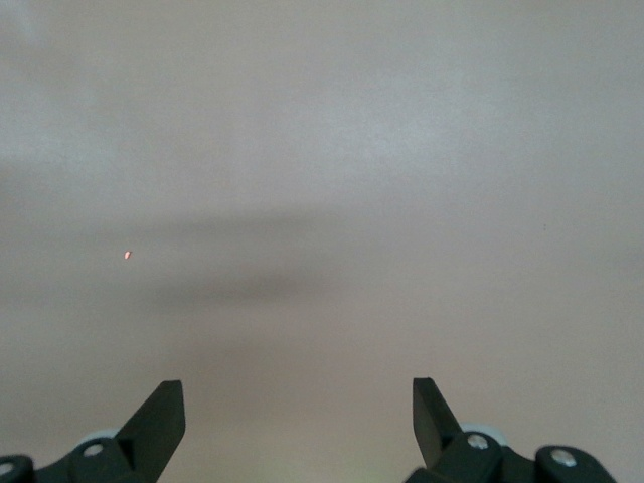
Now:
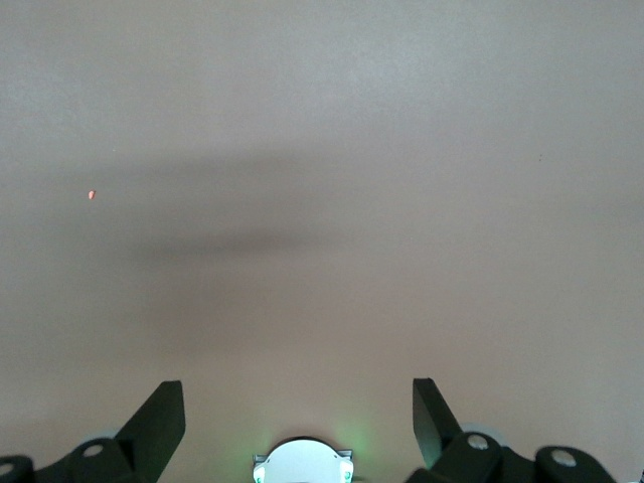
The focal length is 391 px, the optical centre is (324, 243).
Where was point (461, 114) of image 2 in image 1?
[467, 187]
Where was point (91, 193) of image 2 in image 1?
[127, 254]
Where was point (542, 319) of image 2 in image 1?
[558, 386]
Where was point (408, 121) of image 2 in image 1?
[418, 193]
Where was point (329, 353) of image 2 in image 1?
[343, 415]
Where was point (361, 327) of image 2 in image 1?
[375, 389]
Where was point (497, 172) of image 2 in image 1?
[504, 240]
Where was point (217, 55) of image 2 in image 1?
[248, 136]
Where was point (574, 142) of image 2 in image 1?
[575, 213]
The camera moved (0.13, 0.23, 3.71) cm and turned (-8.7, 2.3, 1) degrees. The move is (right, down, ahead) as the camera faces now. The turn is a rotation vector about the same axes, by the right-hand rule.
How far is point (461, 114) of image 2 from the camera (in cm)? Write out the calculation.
Same point in image 1: (467, 187)
Lens distortion: small
Without the rotation = (467, 187) rotated by (8.7, -2.3, -1) degrees = (452, 123)
Parallax in x = 452 − 461 = -9 px, too small to triangulate
Estimated depth ≈ 53.9 cm
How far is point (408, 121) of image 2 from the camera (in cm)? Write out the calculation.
Same point in image 1: (418, 193)
Lens distortion: small
Without the rotation = (418, 193) rotated by (8.7, -2.3, -1) degrees = (403, 130)
Parallax in y = 130 − 121 = 9 px, too small to triangulate
Estimated depth ≈ 53.9 cm
